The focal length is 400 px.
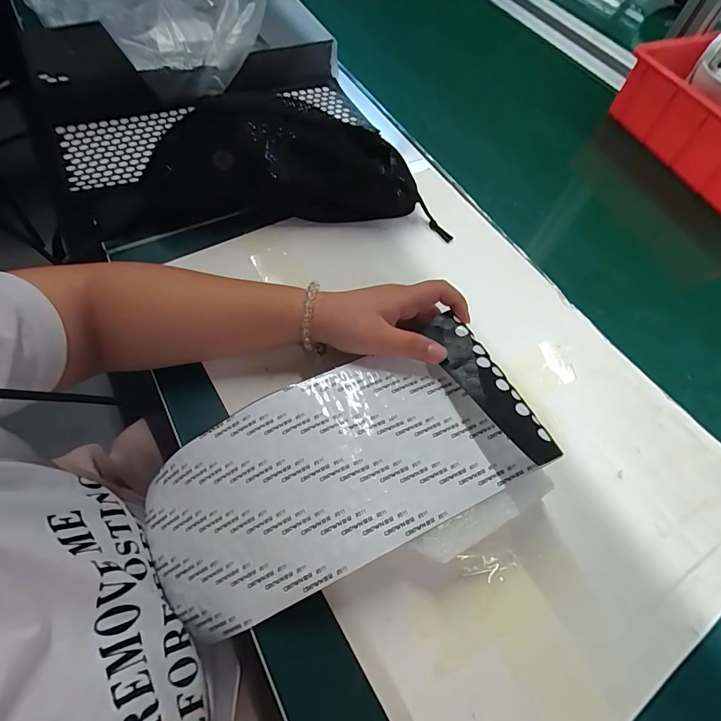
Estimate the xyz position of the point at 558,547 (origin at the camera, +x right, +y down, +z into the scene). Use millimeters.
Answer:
(151, 142, 301)

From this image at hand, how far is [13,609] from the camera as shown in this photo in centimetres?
18.8

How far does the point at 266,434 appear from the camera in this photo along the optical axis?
0.292 m

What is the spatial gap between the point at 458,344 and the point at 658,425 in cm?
20.8

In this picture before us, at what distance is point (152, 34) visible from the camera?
19.83 inches

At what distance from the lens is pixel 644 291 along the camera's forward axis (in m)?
0.670

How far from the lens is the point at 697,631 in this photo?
27.8cm

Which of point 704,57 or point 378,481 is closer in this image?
point 378,481

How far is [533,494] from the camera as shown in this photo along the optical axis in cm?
28.1

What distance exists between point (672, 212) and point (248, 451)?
683 millimetres

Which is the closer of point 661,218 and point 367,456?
point 367,456

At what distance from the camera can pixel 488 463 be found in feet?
0.932

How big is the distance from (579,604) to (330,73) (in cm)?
65.1

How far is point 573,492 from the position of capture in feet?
1.047

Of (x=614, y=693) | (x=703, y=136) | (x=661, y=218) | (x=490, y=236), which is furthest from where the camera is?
(x=661, y=218)

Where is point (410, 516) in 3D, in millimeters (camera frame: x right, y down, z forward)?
(33, 103, 261)

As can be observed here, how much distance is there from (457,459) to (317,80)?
0.534 m

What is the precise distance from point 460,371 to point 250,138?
0.989 feet

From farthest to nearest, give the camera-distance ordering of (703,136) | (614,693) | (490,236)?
(703,136), (490,236), (614,693)

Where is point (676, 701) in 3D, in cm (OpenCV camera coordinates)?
(20.6, 22.2, 25.9)

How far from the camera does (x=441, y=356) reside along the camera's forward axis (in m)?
0.300

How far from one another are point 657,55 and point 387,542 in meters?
0.707
